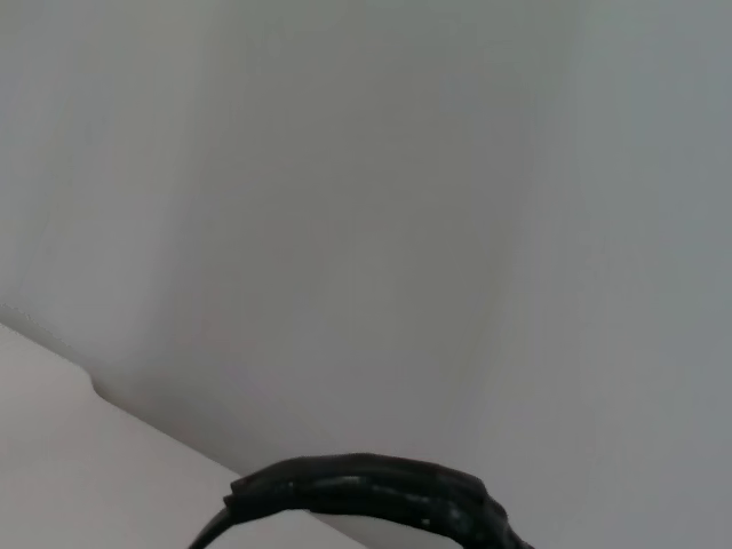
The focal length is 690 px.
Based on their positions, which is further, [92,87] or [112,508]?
[92,87]

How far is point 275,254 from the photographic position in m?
0.493

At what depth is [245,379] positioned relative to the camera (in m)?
0.515

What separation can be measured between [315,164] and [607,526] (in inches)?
11.36

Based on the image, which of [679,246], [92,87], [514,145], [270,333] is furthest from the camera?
[92,87]

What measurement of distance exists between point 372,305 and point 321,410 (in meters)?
0.086

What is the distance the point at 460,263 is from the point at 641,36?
0.515 ft

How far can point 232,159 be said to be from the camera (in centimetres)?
50.6

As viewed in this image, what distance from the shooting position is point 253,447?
0.515 meters

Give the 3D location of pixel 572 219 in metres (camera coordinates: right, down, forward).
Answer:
(0.111, -0.032, 0.387)

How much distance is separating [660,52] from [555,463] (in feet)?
0.768

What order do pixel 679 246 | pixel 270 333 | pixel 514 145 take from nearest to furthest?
pixel 679 246, pixel 514 145, pixel 270 333

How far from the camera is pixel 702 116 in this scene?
35.0 cm

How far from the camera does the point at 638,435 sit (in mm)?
383

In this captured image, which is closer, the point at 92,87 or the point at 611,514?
the point at 611,514

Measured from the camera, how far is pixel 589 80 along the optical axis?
1.241ft

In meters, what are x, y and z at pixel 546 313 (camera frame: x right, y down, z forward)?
(0.099, 0.022, 0.400)

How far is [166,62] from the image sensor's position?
1.744 ft

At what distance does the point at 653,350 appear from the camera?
373mm

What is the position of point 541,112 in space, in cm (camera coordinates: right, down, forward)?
(9.5, -9.2, 39.2)

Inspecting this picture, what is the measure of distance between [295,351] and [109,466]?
0.461ft

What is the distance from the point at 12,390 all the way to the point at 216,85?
0.900 ft

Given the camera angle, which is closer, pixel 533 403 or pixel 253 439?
pixel 533 403
